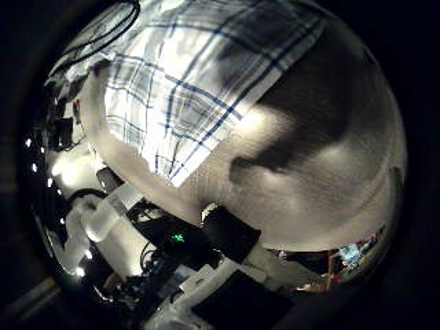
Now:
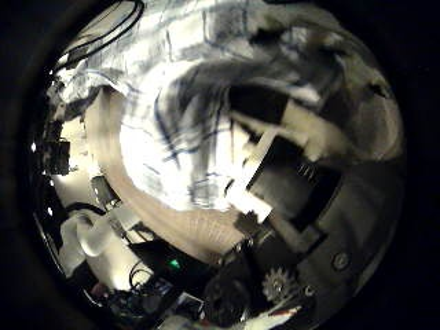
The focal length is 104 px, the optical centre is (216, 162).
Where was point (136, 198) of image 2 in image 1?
[127, 165]
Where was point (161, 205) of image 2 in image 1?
[144, 160]
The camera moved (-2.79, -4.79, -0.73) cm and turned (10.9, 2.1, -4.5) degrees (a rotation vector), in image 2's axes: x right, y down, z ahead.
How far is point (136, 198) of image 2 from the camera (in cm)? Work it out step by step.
Same point in image 1: (127, 165)
Lens distortion: too large to triangulate
Depth ~ 16.5 cm
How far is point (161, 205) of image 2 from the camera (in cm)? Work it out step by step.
Same point in image 1: (144, 160)
Lens distortion: too large to triangulate
Depth ~ 13.1 cm
